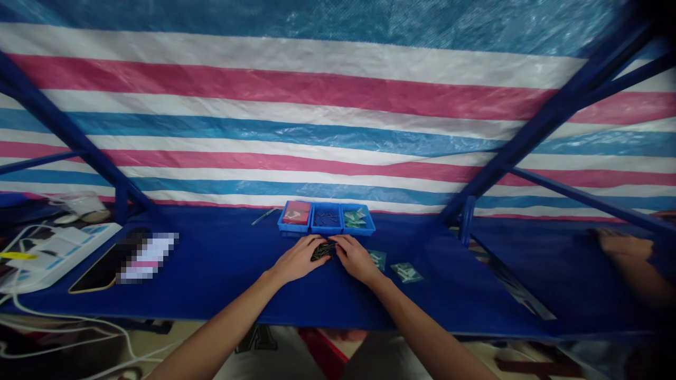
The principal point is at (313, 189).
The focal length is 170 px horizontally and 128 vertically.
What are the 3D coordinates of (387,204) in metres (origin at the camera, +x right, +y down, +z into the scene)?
(0.274, 0.075, 0.610)

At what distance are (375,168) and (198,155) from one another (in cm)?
56.7

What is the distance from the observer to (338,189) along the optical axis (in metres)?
0.60

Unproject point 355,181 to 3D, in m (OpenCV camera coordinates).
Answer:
(0.147, -0.035, 0.577)

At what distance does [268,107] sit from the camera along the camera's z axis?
40.9 cm

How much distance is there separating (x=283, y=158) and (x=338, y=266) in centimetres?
44.3

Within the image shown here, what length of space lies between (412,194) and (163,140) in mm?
818

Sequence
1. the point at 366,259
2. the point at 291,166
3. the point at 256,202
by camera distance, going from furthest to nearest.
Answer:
the point at 256,202 > the point at 291,166 > the point at 366,259

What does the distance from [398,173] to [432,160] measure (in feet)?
0.33

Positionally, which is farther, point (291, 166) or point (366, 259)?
point (291, 166)

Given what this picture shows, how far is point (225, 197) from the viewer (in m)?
0.61

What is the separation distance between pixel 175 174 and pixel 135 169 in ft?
0.40

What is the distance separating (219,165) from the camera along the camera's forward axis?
55.0 cm

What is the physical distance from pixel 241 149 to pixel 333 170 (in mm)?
308

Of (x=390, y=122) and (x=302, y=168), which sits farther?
(x=302, y=168)

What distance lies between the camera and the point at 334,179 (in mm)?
576

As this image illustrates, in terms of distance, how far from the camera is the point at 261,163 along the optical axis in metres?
0.56

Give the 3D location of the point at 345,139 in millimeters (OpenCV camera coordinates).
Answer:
(91, -182, 459)

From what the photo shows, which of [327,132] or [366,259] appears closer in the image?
[366,259]

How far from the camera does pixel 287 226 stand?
1.682ft

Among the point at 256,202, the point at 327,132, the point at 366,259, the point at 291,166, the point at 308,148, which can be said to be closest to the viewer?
the point at 366,259

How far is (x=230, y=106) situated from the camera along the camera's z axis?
0.42 metres

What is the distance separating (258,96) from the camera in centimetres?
38.5
